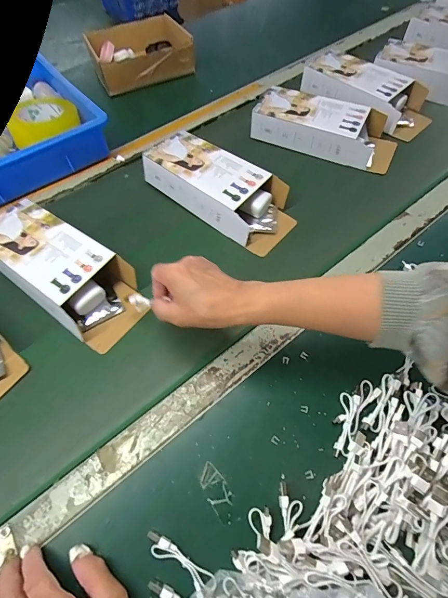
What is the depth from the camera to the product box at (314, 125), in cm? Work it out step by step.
Opposite edges: (251, 110), (397, 146)
Real size across the line of sight ≈ 27.4 cm
Size in pixels = √((397 − 251)² + (146 − 110)²) = 150 px
Focal length ≈ 340 px
Distance = focal length × real size ÷ size in pixels = 340 × 27.4 ÷ 150 = 62.1 cm
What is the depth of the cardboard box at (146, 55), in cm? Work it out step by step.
Opposite edges: (93, 64), (193, 39)
Real size across the line of sight ≈ 23.9 cm
Size in pixels = √((193 − 93)² + (64 − 39)²) = 103 px
Distance = focal length × real size ÷ size in pixels = 340 × 23.9 ÷ 103 = 78.9 cm
